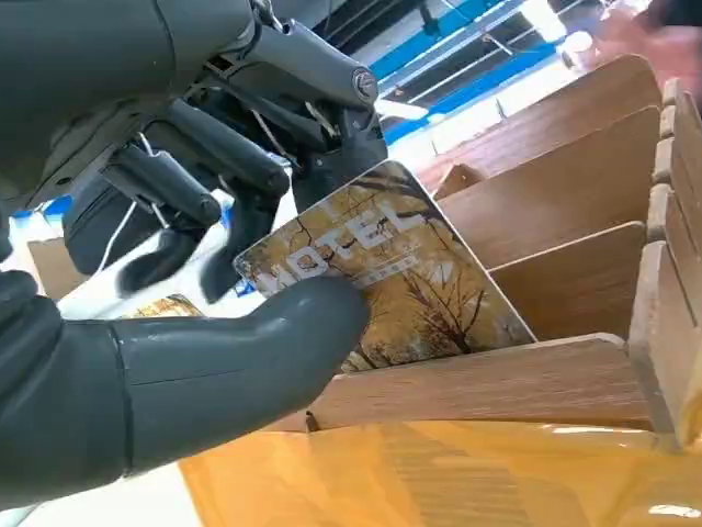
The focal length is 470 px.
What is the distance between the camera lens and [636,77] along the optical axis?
0.610 feet

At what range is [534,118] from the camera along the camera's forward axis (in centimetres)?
21.4

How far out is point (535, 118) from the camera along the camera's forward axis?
0.700ft

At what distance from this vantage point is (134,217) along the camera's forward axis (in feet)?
2.070
